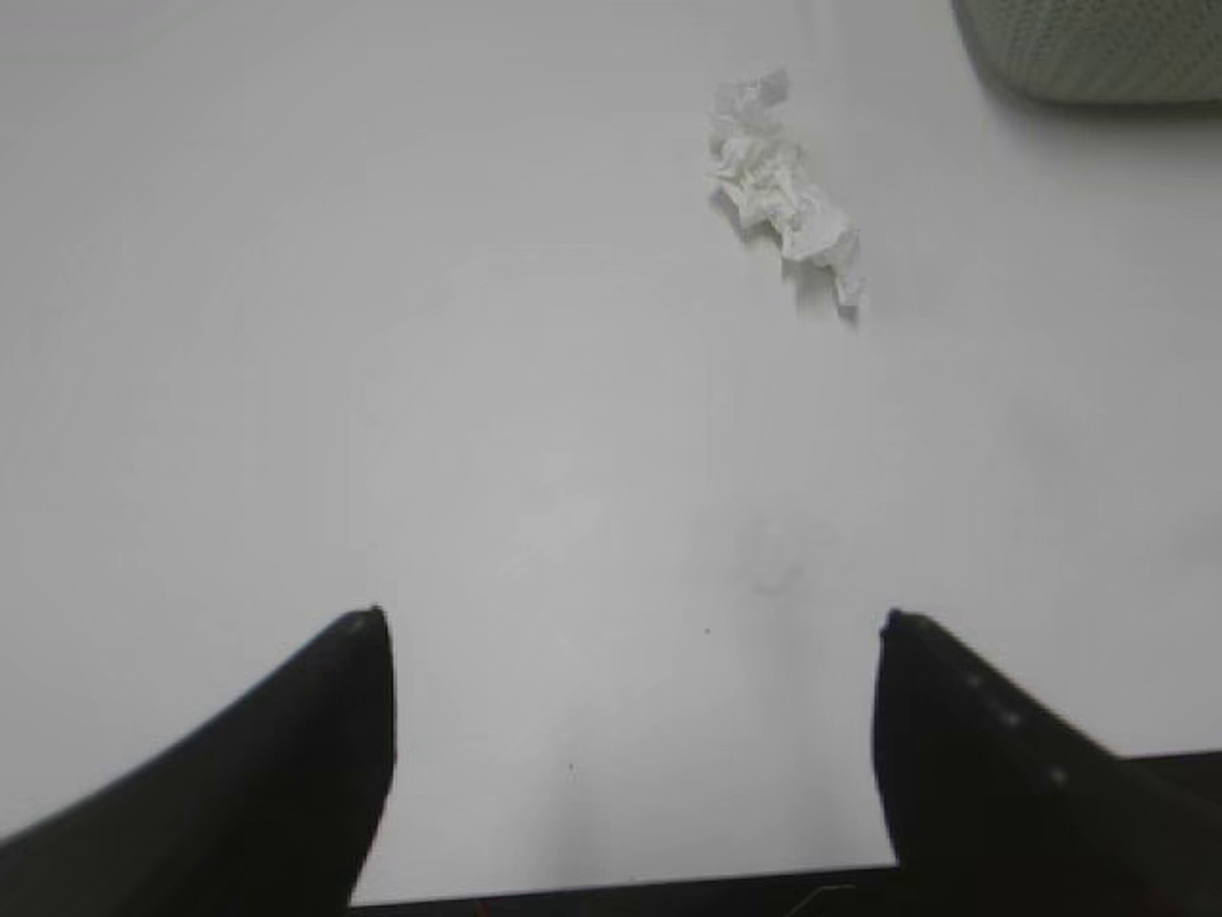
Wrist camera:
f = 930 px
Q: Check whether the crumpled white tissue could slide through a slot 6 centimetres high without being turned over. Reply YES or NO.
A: YES
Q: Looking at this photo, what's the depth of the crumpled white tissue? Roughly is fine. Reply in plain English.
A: It's roughly 35 centimetres from the lens.
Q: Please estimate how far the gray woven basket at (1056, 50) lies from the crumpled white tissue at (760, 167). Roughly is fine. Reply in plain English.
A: It's about 11 centimetres.
